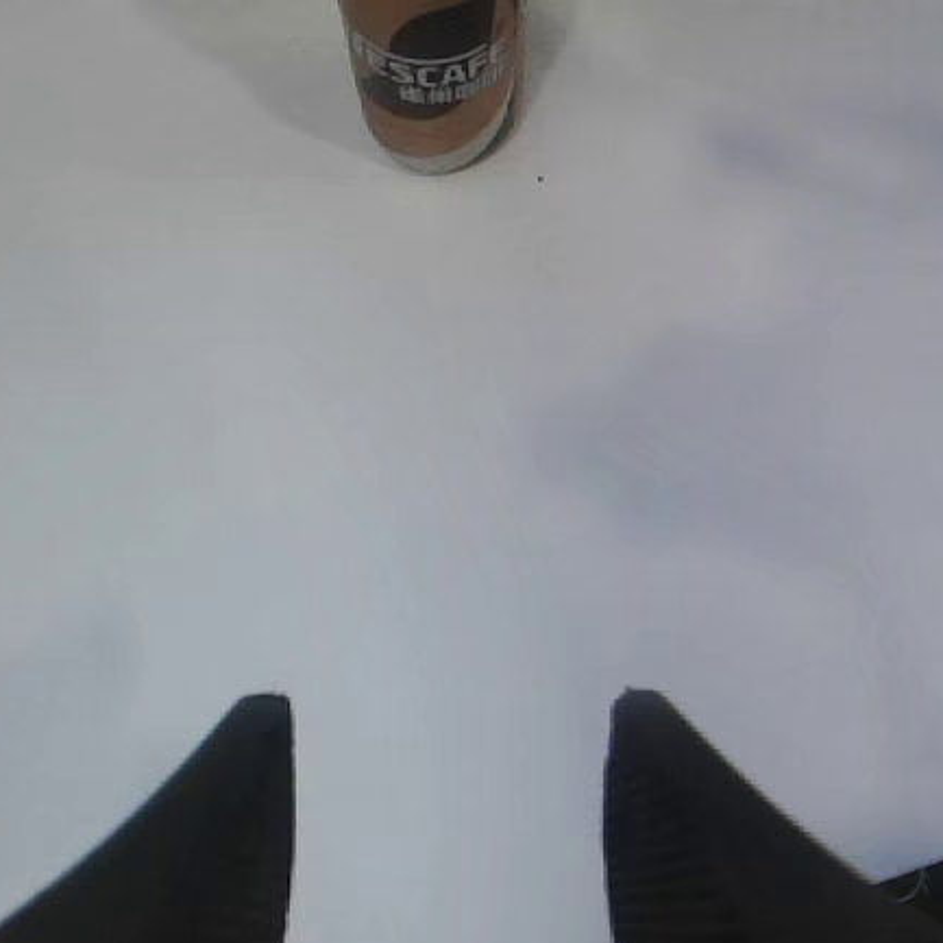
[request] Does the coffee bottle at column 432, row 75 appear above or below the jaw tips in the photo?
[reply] Above.
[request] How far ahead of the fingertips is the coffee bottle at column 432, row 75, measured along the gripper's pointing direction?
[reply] Roughly 9.7 in.
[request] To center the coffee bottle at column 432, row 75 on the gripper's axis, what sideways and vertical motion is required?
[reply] Left by 0.1 in; up by 2.9 in.
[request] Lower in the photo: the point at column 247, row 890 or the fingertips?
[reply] The point at column 247, row 890.
